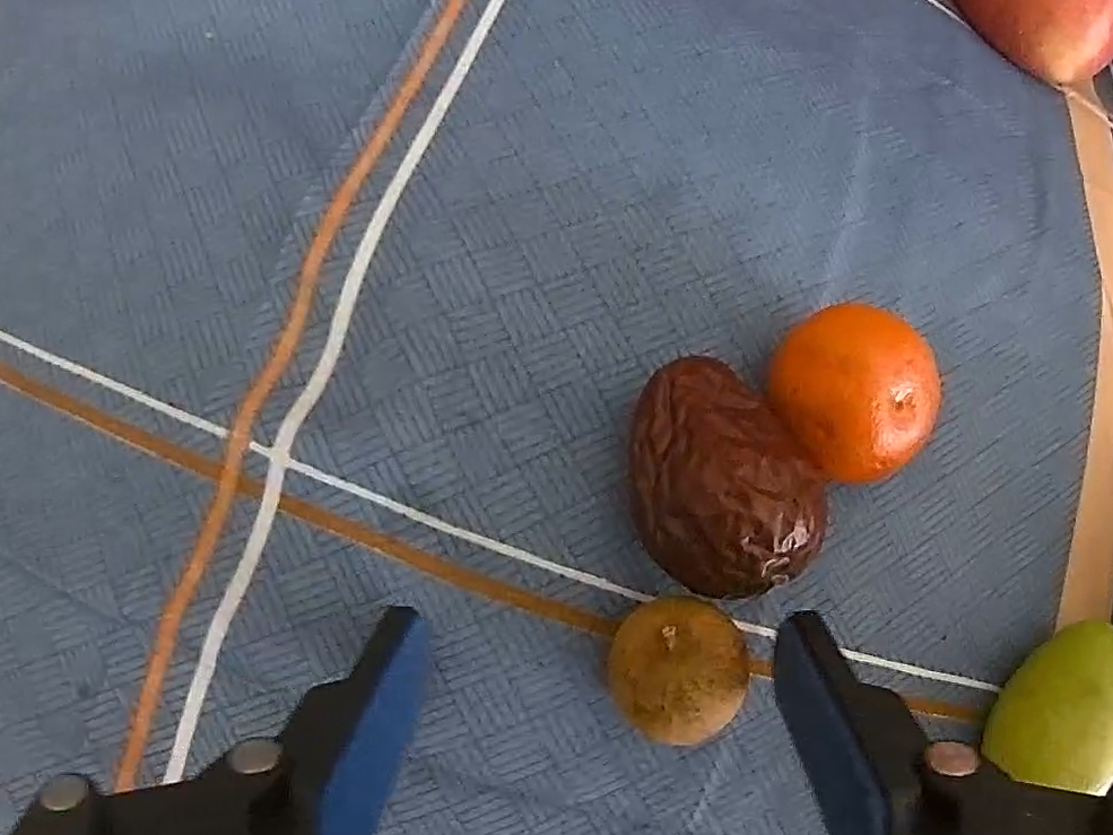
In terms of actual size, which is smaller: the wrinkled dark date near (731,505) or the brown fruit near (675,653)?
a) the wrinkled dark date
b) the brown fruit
b
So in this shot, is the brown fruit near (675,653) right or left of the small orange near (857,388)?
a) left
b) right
a
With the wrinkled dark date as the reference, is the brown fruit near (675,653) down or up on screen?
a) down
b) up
a
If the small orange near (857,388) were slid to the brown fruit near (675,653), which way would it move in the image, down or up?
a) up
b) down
b
